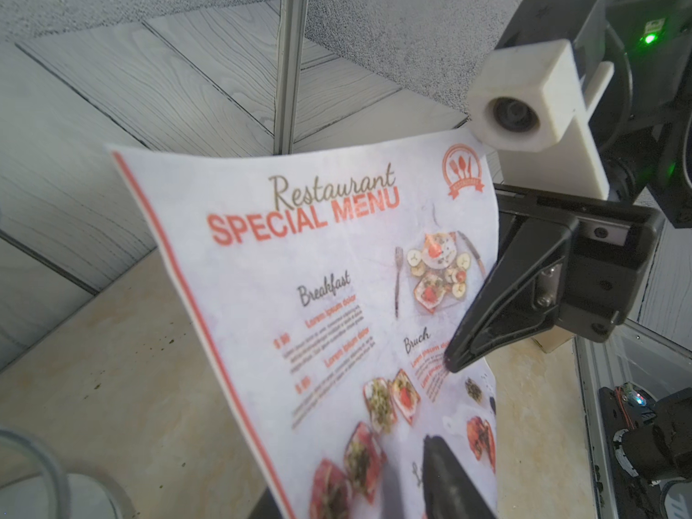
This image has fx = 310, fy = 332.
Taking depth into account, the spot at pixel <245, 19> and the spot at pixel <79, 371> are 48.0 cm apart.
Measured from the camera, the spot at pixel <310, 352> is 8.0 cm away.
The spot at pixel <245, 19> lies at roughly 46.8 cm from the camera.
